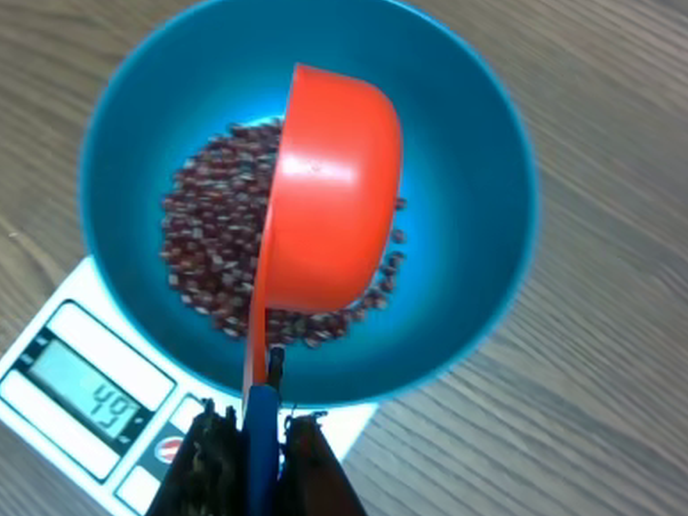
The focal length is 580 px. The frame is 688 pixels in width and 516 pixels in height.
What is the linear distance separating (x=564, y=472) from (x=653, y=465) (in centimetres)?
4.6

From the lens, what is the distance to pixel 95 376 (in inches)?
10.12

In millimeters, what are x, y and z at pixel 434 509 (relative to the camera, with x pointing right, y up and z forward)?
(42, -120, 286)

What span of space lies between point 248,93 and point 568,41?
0.721ft

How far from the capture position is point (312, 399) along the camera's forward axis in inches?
7.86

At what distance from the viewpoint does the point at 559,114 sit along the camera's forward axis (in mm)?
358

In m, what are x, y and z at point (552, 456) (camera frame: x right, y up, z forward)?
(0.101, -0.097, 0.302)

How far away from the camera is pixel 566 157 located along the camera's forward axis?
350 mm

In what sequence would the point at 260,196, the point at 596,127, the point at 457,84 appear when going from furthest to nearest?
the point at 596,127
the point at 260,196
the point at 457,84

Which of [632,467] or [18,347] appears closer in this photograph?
[18,347]

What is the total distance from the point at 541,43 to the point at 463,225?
18.0cm

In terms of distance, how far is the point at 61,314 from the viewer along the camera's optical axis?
10.20 inches

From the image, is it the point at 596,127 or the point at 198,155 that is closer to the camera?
the point at 198,155

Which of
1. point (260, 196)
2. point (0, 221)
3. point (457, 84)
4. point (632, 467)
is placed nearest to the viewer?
point (457, 84)

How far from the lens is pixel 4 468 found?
0.257m

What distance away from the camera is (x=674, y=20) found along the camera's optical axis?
39.0 cm

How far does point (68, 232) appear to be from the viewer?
291mm

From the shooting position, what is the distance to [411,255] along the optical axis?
10.70 inches

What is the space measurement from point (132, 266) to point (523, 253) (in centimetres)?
14.7

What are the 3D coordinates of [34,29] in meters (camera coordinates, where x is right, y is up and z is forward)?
(-0.184, 0.137, 0.319)

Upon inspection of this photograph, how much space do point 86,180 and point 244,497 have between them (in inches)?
6.27

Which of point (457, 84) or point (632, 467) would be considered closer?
point (457, 84)

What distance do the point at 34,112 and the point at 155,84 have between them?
124 mm
